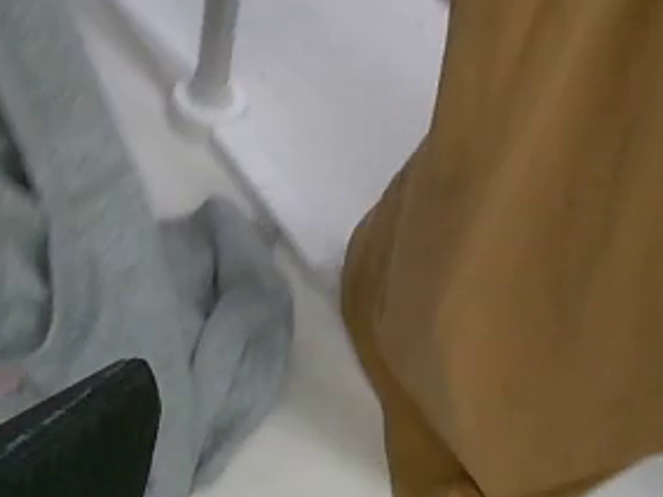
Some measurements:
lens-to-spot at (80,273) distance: 49.4 centimeters
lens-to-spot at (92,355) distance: 52.8 centimeters
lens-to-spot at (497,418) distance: 43.1 centimeters
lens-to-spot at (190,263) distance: 61.4 centimeters
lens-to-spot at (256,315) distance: 58.1 centimeters
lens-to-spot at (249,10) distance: 82.5 centimeters
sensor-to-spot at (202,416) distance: 54.1 centimeters
